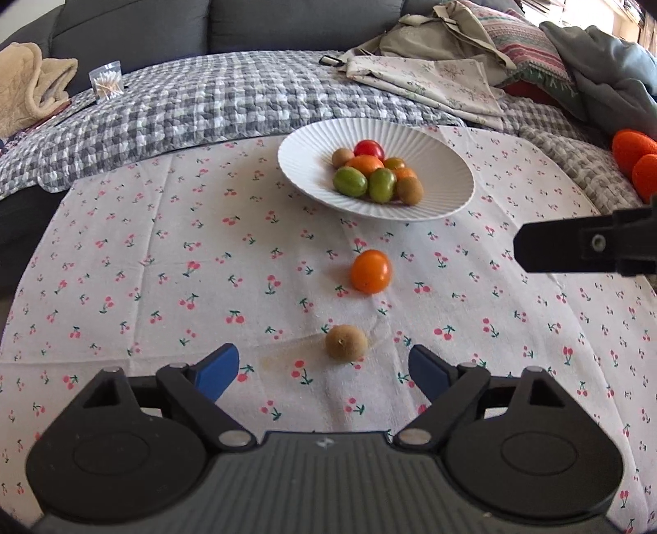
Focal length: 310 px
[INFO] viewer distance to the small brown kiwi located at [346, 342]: 0.194m.
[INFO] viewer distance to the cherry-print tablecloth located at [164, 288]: 0.239m.
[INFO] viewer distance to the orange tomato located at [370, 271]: 0.232m.
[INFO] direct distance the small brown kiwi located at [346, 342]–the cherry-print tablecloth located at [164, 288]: 0.161m.
